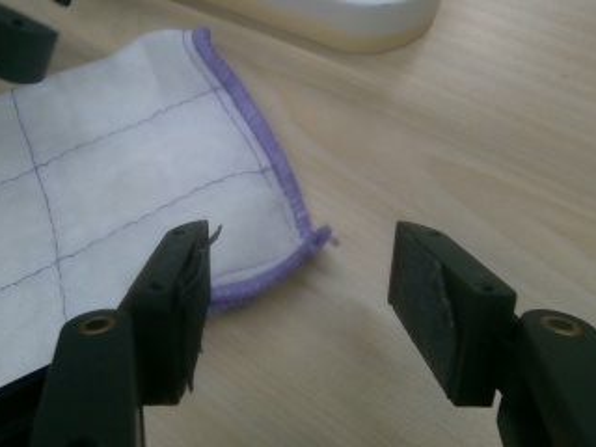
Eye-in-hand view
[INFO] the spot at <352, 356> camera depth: 13 centimeters
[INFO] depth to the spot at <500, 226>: 15 centimeters
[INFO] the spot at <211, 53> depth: 18 centimeters
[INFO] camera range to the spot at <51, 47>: 14 centimeters
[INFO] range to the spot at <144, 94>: 18 centimeters
